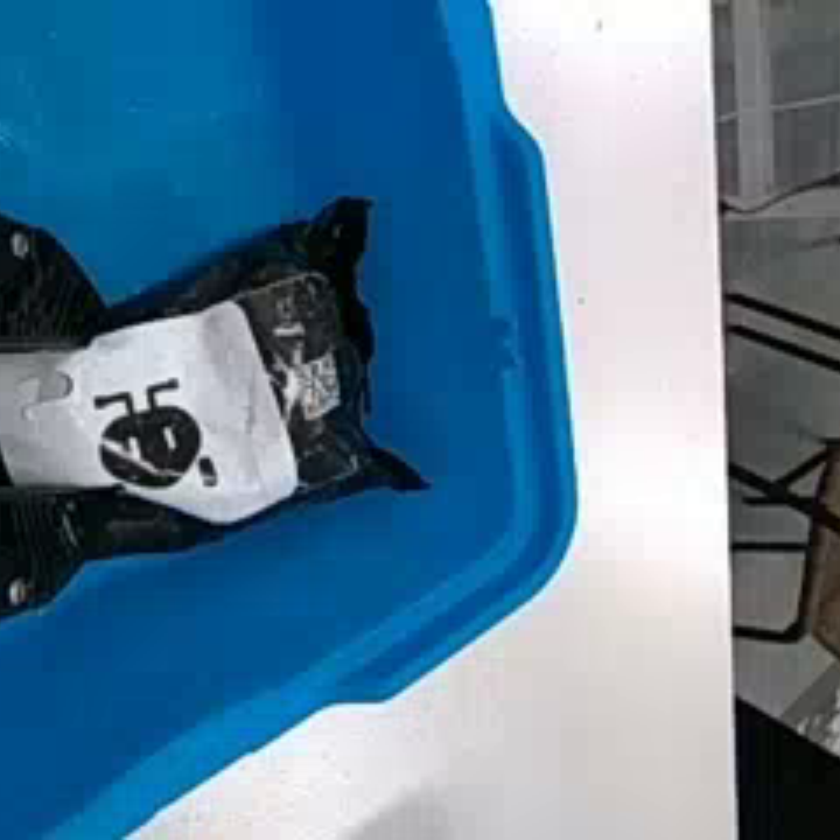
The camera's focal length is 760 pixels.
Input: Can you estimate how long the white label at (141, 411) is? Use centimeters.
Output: 6 cm.
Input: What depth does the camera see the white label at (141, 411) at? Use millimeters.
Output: 171 mm.
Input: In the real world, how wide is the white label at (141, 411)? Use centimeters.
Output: 4 cm.
